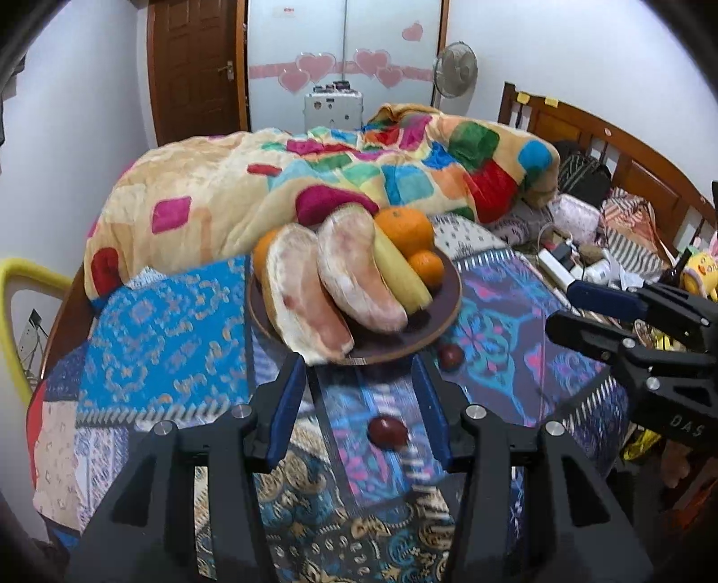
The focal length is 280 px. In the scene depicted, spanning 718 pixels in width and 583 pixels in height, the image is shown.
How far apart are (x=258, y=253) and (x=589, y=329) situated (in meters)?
0.248

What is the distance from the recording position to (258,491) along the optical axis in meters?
0.127

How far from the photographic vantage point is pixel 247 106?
1.487 meters

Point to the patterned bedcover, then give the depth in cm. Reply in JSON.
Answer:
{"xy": [171, 332], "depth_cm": 21.7}

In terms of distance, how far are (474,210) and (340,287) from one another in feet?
1.665

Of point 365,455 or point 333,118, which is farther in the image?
point 333,118

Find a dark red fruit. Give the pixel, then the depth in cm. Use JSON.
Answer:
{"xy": [388, 432], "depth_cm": 15.0}

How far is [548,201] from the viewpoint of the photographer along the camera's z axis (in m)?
0.660

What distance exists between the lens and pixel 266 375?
0.193 metres

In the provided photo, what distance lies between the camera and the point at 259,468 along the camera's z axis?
2.44 inches

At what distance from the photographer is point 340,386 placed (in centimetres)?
18.8

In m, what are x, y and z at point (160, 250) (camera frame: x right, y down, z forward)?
(-0.378, -0.073, 0.419)

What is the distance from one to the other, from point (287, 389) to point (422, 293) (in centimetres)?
13.9

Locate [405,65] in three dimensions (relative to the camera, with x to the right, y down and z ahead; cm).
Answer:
(34.9, -170.2, 156.8)

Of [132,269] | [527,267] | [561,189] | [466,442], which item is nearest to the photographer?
[466,442]

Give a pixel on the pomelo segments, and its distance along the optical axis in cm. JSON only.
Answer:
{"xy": [334, 287], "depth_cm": 18.5}

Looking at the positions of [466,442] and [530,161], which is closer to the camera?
[466,442]

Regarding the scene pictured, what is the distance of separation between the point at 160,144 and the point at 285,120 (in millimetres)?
1347

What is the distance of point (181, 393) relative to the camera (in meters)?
0.173

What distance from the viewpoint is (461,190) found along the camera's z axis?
0.569 meters
